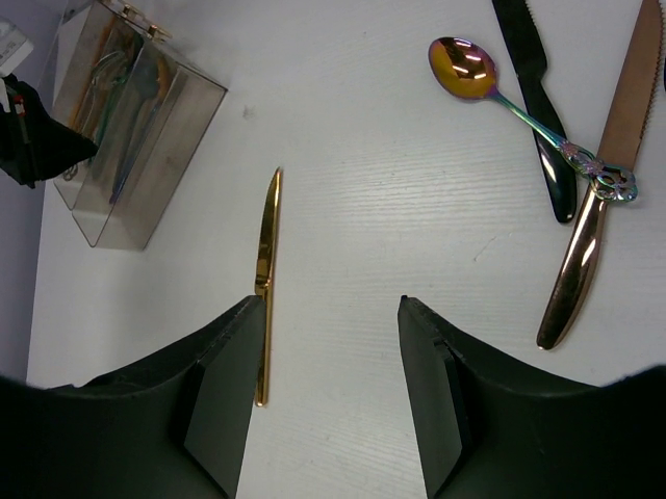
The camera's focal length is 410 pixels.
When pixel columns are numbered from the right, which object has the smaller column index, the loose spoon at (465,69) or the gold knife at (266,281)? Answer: the loose spoon
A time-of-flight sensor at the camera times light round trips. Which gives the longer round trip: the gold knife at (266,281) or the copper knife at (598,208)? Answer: the gold knife
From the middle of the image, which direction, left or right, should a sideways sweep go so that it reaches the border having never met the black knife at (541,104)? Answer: left
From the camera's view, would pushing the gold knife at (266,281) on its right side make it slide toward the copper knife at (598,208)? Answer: no
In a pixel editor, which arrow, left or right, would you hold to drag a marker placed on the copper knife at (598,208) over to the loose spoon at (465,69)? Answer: left
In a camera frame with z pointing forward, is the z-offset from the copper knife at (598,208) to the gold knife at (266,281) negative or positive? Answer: positive
